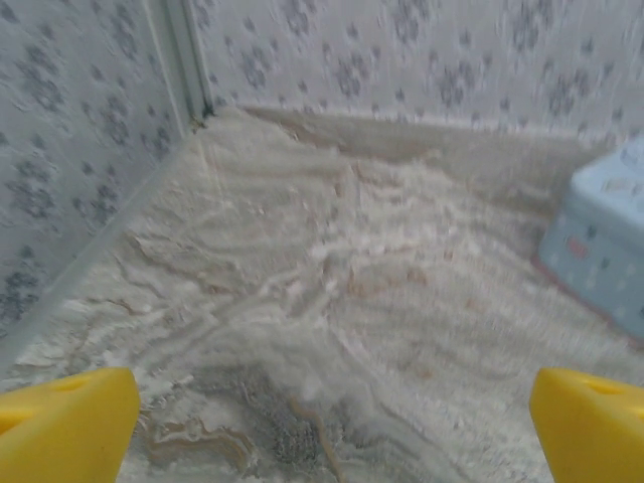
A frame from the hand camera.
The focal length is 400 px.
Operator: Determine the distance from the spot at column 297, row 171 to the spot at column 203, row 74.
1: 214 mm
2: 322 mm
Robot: 1
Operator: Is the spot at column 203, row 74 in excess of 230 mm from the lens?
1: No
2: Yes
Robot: 2
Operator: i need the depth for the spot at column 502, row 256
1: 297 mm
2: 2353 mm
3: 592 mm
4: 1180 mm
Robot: 1
